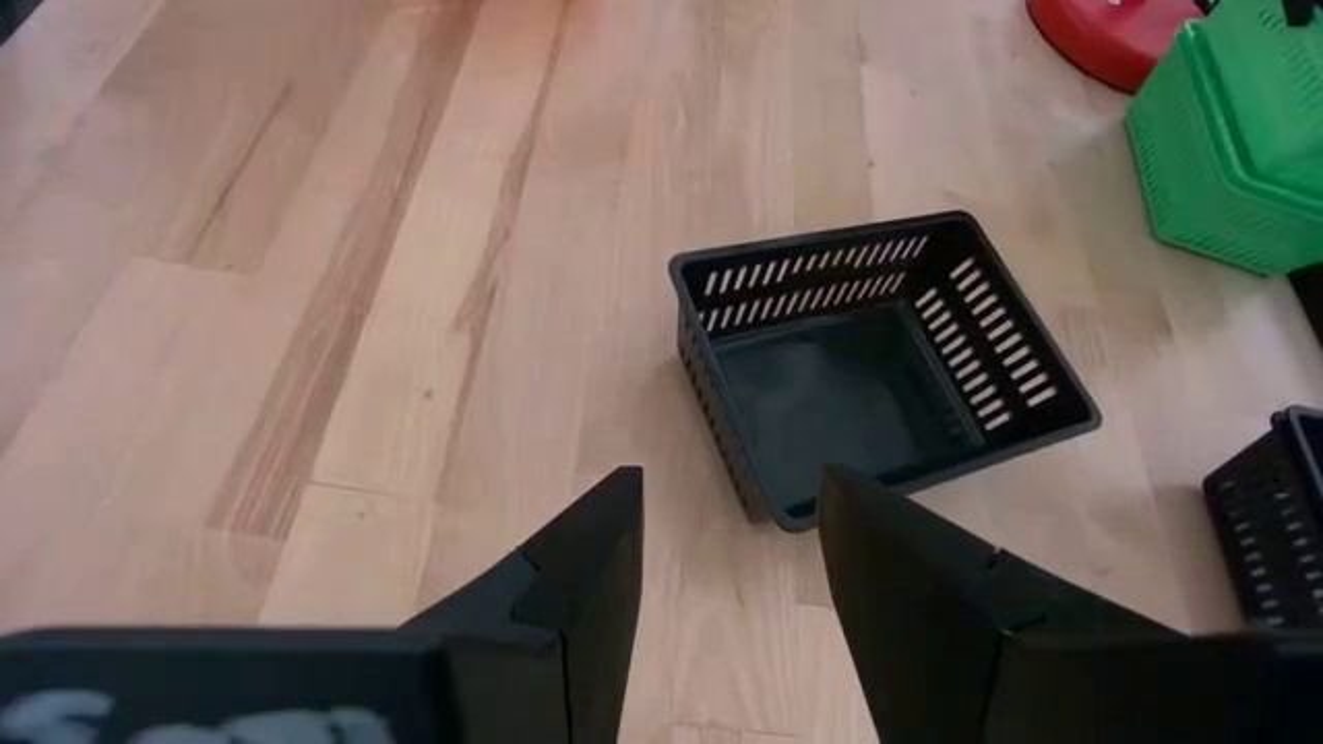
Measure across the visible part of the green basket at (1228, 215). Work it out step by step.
Physical span ≈ 14.6 cm
Opposite edges: (1144, 87), (1279, 273)
Span in pixels = √((1279 − 1144)² + (273 − 87)²) = 230 px
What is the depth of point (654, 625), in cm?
23.8
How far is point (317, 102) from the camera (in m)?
0.31
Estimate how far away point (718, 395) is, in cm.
24.4
